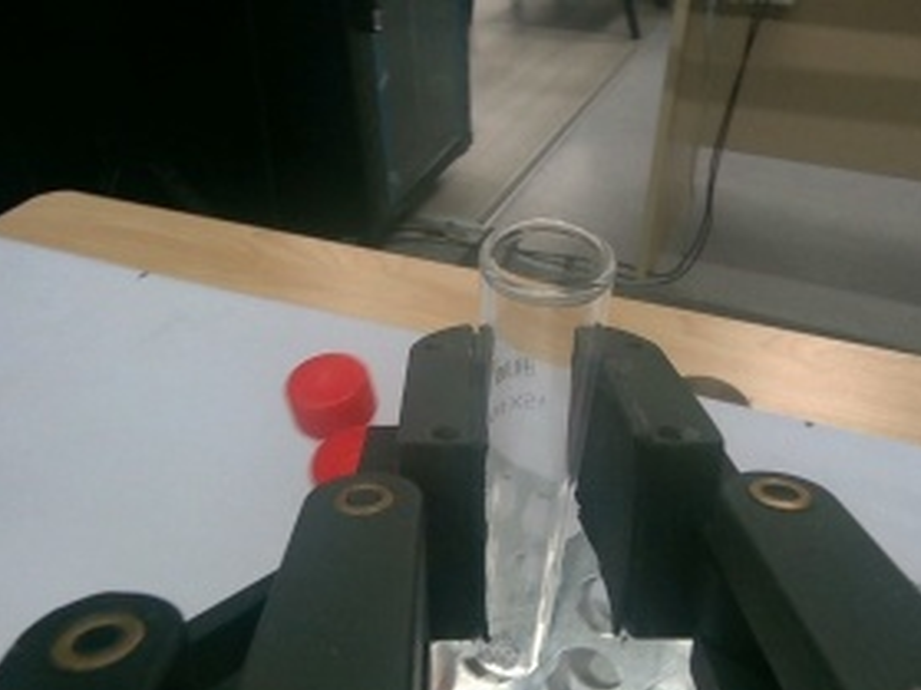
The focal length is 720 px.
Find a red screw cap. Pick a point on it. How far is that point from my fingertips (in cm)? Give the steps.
Where the fingertips would meet: pixel (534, 437), depth ≈ 11.2 cm
Red screw cap: pixel (331, 381), depth ≈ 17.2 cm
Ahead = object depth - fingertip depth = 17.2 - 11.2 = 6.0 cm
Right of the fingertips ≈ -4.4 cm
Down from the fingertips ≈ -1.0 cm
Total distance = sqrt(ahead^2 + right^2 + down^2) = sqrt(6.0^2 + (-4.4)^2 + (-1.0)^2) = 7.5 cm
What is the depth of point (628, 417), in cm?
8.2
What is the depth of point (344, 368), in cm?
17.4
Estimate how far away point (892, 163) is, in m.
1.265
